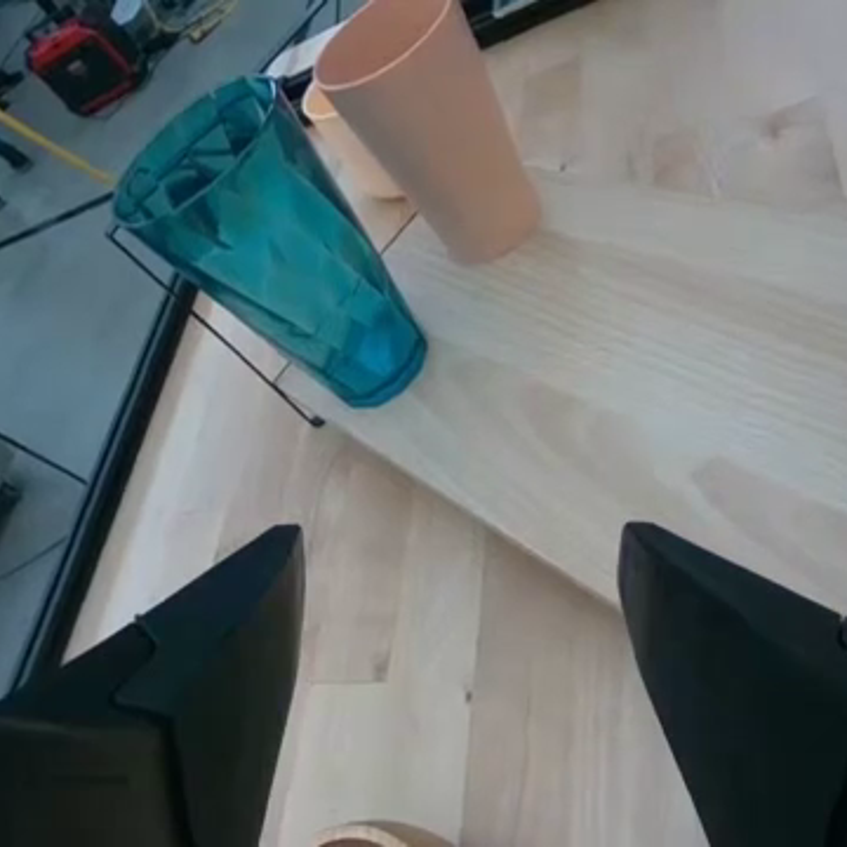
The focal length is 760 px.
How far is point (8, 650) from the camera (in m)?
1.825
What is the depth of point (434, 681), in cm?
35.3
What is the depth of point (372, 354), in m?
0.386
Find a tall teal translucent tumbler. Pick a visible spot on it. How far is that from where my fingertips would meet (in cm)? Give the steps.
Where the fingertips would meet: at (467, 564), depth ~ 11.0 cm
Tall teal translucent tumbler: at (231, 203), depth ~ 29.8 cm
Ahead = object depth - fingertip depth = 29.8 - 11.0 = 18.8 cm
Right of the fingertips ~ -7.5 cm
Down from the fingertips ~ -10.8 cm
Distance = sqrt(ahead**2 + right**2 + down**2) = sqrt(18.8**2 + (-7.5)**2 + (-10.8)**2) = 22.9 cm
